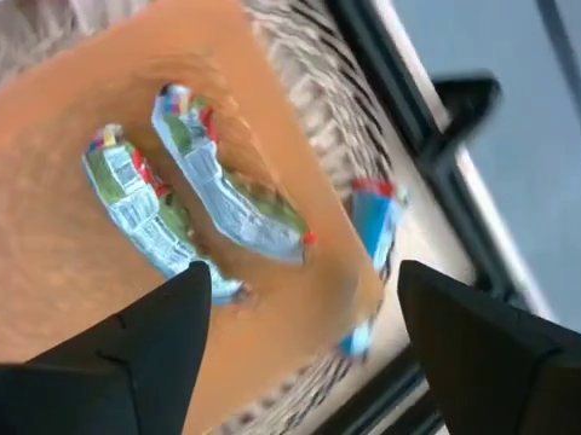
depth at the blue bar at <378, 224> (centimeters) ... 26.0
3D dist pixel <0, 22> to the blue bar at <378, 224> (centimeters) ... 24.0
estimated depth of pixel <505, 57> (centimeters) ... 135.5
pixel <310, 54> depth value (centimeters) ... 24.9
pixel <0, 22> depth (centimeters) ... 19.3
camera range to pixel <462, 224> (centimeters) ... 30.7
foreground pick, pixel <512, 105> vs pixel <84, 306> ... pixel <84, 306>
